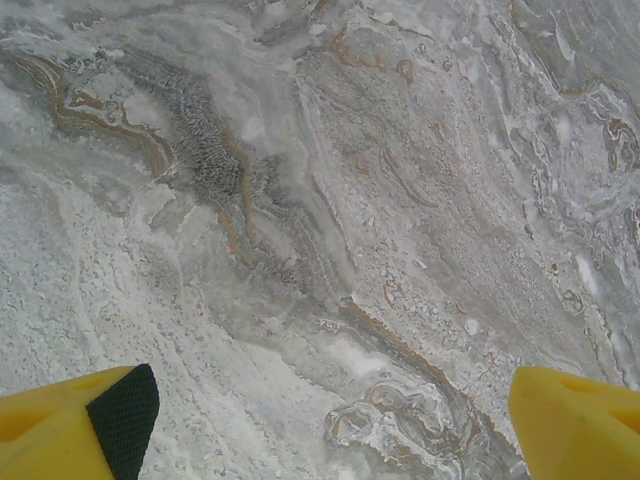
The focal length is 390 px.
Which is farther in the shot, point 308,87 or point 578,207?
point 578,207

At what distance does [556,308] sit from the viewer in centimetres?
27.5

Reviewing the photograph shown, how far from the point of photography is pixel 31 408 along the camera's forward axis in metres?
0.07

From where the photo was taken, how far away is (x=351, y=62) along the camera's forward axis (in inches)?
9.24

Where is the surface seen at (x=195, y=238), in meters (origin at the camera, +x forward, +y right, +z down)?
(0.193, -0.064, -0.001)

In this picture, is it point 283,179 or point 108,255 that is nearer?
point 108,255

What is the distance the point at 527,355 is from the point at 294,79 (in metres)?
0.23

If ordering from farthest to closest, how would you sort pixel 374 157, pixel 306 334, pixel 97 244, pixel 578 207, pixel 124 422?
pixel 578 207 → pixel 374 157 → pixel 306 334 → pixel 97 244 → pixel 124 422

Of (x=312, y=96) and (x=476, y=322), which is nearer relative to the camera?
(x=312, y=96)

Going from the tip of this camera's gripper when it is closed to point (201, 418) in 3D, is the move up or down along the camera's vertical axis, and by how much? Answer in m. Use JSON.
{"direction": "down", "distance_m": 0.050}

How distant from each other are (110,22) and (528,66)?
0.28 m

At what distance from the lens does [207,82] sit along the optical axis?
202mm

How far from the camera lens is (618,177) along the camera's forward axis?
0.31 meters

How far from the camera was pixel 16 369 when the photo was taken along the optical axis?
162mm

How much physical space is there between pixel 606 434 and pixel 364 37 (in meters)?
0.24

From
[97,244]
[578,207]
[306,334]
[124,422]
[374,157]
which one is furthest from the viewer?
[578,207]

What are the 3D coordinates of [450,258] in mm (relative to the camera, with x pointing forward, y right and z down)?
(247, 79, 11)

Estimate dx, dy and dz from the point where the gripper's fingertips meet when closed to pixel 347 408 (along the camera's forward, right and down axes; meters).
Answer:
(0.119, 0.011, 0.056)

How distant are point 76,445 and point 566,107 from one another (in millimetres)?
355

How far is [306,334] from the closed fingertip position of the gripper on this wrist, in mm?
117

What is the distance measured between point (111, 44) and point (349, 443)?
0.775 ft

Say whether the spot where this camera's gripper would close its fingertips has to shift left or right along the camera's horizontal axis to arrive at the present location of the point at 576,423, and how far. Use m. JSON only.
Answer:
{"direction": "right", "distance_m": 0.043}

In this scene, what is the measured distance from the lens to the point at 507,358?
25.5 centimetres

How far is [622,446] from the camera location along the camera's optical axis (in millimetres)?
58

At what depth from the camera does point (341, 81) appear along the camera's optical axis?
0.23 m

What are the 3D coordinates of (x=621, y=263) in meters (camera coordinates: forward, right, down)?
(0.305, 0.233, 0.018)

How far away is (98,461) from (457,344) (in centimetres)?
21.2
